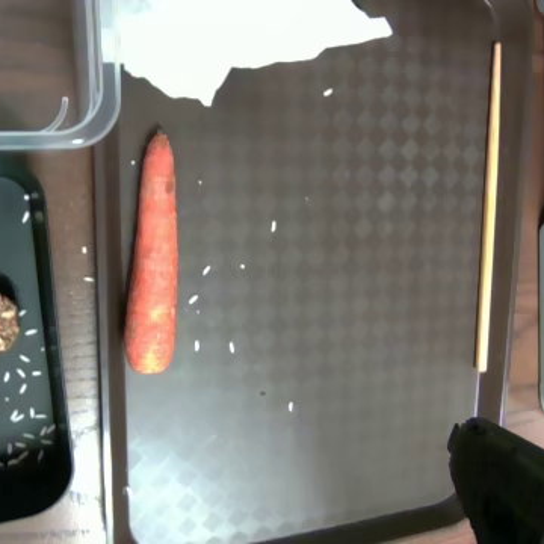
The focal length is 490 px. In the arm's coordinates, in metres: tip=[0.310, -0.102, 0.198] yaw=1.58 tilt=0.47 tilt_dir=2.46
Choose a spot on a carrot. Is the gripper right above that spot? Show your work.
Carrot: at (151, 304)
Going straight down, the gripper lands at: (114, 297)
Gap right in the picture ~ 0.019 m
Gap up in the picture ~ -0.002 m
Picture right, in the arm's axes = (cos(yaw), sin(yaw)) = (cos(1.58), sin(1.58)) = (-0.009, 1.000)
Picture up, in the arm's axes = (-sin(yaw), cos(yaw)) = (-1.000, -0.009)
Move = gap right * picture right + gap up * picture up = 0.019 * (-0.009, 1.000) + (-0.002) * (-1.000, -0.009) = (0.002, 0.019) m
New position = tip + move = (0.310, -0.102) + (0.002, 0.019) = (0.312, -0.083) m
Length of the move = sqrt(0.002**2 + 0.019**2) = 0.019 m
Lined up (within 0.02 m)? 0.019 < 0.02, so yes
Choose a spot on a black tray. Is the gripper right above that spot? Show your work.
Black tray: at (275, 443)
Going straight down, the gripper lands at: (114, 297)
Gap right in the picture ~ 0.107 m
Gap up in the picture ~ -0.105 m
Picture right, in the arm's axes = (cos(yaw), sin(yaw)) = (cos(1.58), sin(1.58)) = (-0.009, 1.000)
Picture up, in the arm's axes = (-sin(yaw), cos(yaw)) = (-1.000, -0.009)
Move = gap right * picture right + gap up * picture up = 0.107 * (-0.009, 1.000) + (-0.105) * (-1.000, -0.009) = (0.104, 0.108) m
New position = tip + move = (0.310, -0.102) + (0.104, 0.108) = (0.414, 0.006) m
Length of the move = sqrt(0.104**2 + 0.108**2) = 0.150 m
Lined up (within 0.02 m)? 0.150 >= 0.02, so no
